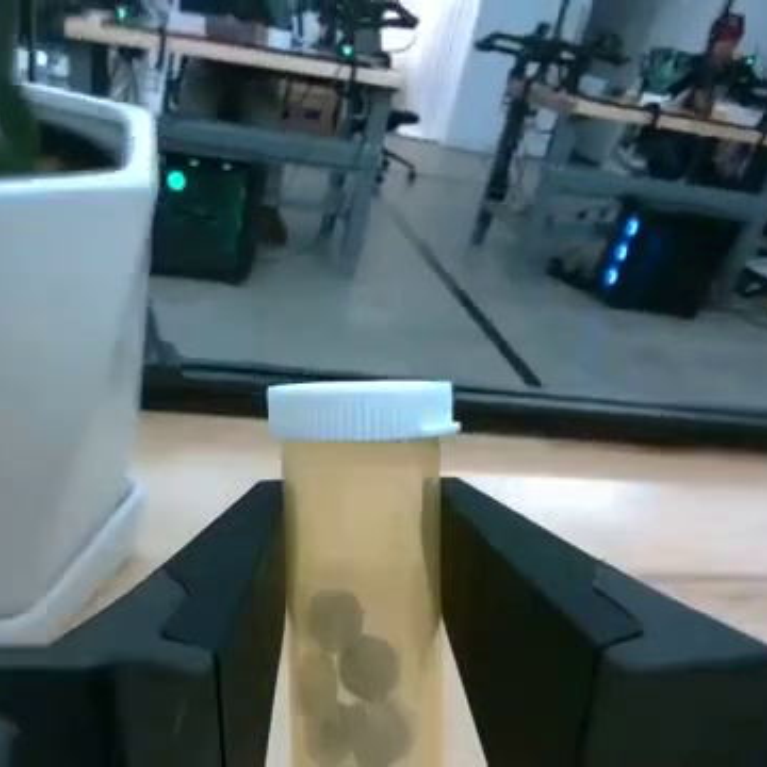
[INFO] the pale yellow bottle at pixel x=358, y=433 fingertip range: 2.1 centimetres
